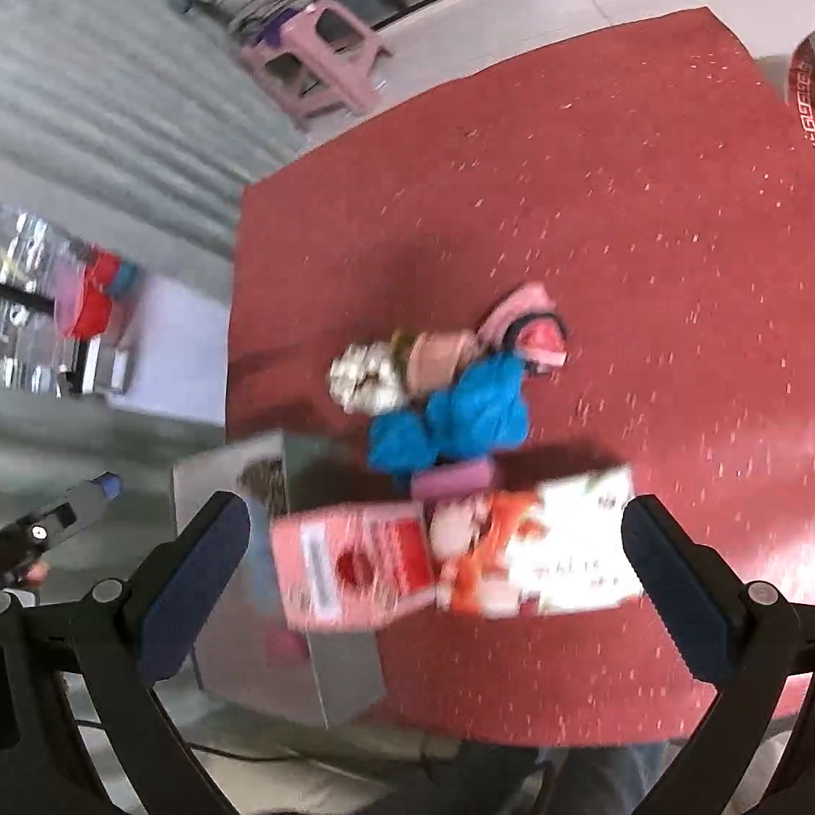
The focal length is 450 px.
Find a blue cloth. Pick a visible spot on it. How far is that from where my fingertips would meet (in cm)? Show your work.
Where the fingertips would meet: at (436, 490), depth ≈ 12.9 cm
Blue cloth: at (478, 415), depth ≈ 32.8 cm
Forward = object depth − fingertip depth = 32.8 − 12.9 = 19.9 cm
Right of the fingertips ≈ 3.3 cm
Down from the fingertips ≈ -0.1 cm
Straight-line distance = √(forward² + right² + down²) = √(19.9² + 3.3² + (-0.1)²) = 20.2 cm
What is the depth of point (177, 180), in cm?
90.7
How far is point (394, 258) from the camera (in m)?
0.47
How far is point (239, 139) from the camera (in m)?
1.14
